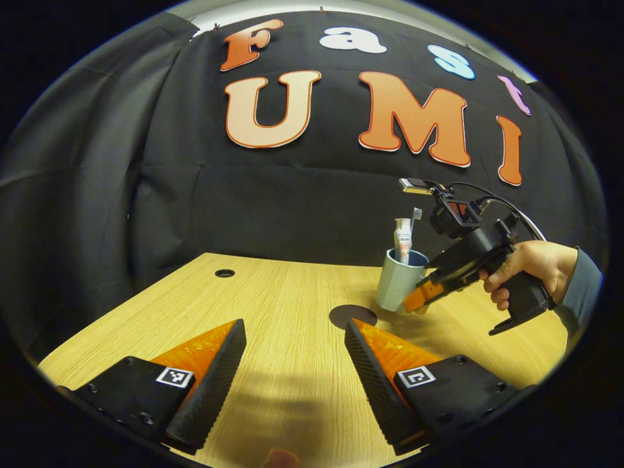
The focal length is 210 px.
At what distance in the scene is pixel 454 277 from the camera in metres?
0.241

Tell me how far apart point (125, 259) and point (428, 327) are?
86.3cm

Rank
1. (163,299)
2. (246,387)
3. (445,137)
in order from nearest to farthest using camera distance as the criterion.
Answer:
1. (246,387)
2. (163,299)
3. (445,137)

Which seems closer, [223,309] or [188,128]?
[223,309]

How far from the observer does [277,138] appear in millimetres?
573

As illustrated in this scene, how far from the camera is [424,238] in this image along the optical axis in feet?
2.094

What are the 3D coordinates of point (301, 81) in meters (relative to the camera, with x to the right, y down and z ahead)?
(-0.021, -0.575, 0.512)

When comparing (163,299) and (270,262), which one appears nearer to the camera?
(163,299)

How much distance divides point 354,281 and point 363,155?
16.78 inches

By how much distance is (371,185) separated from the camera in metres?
0.607

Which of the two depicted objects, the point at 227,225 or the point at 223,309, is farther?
the point at 227,225

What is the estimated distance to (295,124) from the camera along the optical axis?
55.9 centimetres

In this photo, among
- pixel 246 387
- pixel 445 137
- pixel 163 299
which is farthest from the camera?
pixel 445 137

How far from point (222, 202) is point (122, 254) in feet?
1.294

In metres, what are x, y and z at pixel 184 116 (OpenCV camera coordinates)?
(-0.439, -0.486, 0.523)

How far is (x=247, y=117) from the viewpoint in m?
0.557

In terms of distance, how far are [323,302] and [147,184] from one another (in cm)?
68.0

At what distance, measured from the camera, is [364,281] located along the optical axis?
58.1cm

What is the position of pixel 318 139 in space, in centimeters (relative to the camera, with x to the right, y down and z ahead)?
(2.5, -32.6, 57.2)

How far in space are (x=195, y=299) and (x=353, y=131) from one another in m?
0.679

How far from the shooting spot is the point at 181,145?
55.5 cm

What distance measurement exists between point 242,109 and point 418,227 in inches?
29.06

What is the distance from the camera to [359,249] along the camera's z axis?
0.667 m
